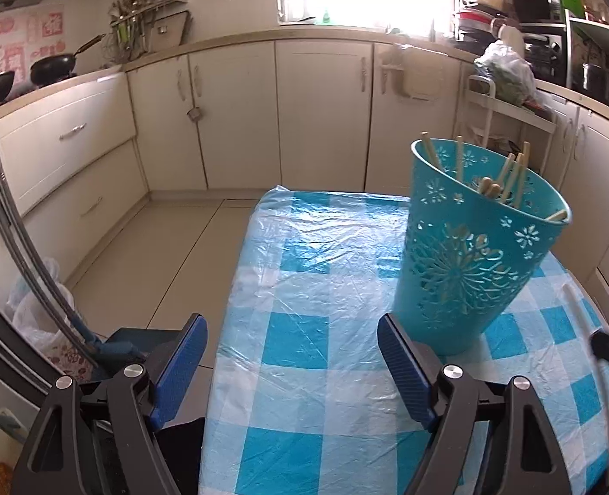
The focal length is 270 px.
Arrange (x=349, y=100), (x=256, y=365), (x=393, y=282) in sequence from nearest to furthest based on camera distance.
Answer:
(x=256, y=365) < (x=393, y=282) < (x=349, y=100)

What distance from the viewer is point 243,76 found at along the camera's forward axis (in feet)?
2.838

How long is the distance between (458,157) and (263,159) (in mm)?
1000

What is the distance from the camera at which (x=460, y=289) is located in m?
0.155

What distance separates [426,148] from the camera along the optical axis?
0.586 ft

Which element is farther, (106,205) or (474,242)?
(106,205)

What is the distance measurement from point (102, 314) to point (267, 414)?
2.863 ft

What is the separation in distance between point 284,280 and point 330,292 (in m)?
0.051

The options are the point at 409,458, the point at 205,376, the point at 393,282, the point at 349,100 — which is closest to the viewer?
the point at 409,458

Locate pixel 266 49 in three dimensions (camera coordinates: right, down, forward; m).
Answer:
(-0.131, -0.746, 0.791)

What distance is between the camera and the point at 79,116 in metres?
0.628

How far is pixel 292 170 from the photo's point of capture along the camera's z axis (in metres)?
1.122

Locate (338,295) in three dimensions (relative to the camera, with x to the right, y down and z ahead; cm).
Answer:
(3.5, 4.9, 26.5)

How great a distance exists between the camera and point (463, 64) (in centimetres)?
72.1

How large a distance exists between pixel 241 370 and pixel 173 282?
76.8 cm

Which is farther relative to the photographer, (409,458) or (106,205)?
(106,205)

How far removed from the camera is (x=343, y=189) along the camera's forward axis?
115.6 centimetres

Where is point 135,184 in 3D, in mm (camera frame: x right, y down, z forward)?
(-842, -317, 1109)

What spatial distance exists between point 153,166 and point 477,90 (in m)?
1.457

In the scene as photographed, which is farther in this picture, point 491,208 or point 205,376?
point 205,376

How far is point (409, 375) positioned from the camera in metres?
0.083

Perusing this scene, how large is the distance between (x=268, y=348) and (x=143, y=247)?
1017 millimetres

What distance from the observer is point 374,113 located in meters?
0.919
